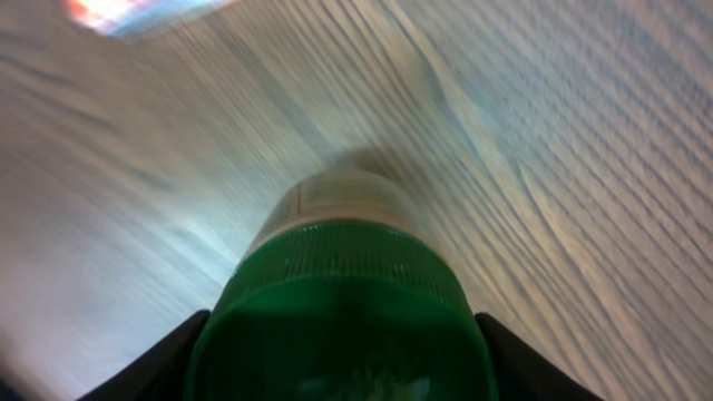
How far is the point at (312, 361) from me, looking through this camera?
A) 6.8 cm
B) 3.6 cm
A

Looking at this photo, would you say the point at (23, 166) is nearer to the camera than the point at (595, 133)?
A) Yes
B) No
B

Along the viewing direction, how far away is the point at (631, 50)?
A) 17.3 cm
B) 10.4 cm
A

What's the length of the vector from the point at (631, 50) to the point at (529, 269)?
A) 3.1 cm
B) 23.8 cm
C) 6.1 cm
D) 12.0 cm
D

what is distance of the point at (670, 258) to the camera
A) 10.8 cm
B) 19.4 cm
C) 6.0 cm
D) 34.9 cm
B

